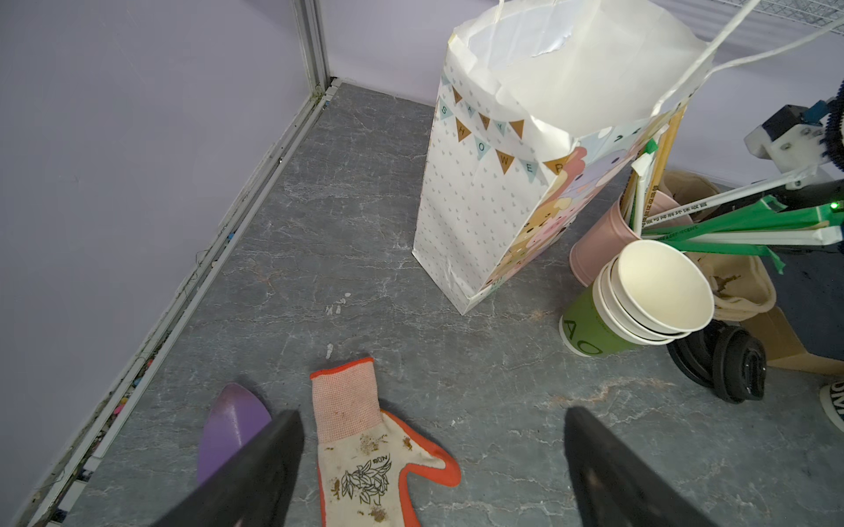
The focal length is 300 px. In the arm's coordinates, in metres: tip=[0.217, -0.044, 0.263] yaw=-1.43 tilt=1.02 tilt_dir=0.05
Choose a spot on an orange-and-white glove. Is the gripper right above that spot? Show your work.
Orange-and-white glove: at (370, 449)
Where the gripper would land: (392, 443)
Error right in the image ~ -0.021 m
Error up in the image ~ -0.004 m
Image right, in the arm's axes = (cos(yaw), sin(yaw)) = (cos(-1.43), sin(-1.43)) = (0.140, -0.990)
Image up, in the arm's axes = (-sin(yaw), cos(yaw)) = (0.990, 0.140)
Move = error right * image right + error up * image up = -0.021 * (0.140, -0.990) + (-0.004) * (0.990, 0.140) = (-0.007, 0.020) m
New position = tip + move = (0.217, -0.044) + (-0.007, 0.020) = (0.210, -0.024) m
Length of the move = sqrt((-0.007)**2 + 0.020**2) = 0.021 m
Lined up (within 0.02 m)? 0.021 >= 0.02, so no
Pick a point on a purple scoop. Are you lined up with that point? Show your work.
Purple scoop: at (238, 416)
Where the gripper would land: (392, 443)
Error right in the image ~ -0.155 m
Error up in the image ~ 0.022 m
Image right, in the arm's axes = (cos(yaw), sin(yaw)) = (cos(-1.43), sin(-1.43)) = (0.140, -0.990)
Image up, in the arm's axes = (-sin(yaw), cos(yaw)) = (0.990, 0.140)
Move = error right * image right + error up * image up = -0.155 * (0.140, -0.990) + 0.022 * (0.990, 0.140) = (0.000, 0.157) m
New position = tip + move = (0.217, -0.044) + (0.000, 0.157) = (0.217, 0.113) m
Length of the move = sqrt(0.000**2 + 0.157**2) = 0.157 m
Lined up (within 0.02 m)? 0.157 >= 0.02, so no
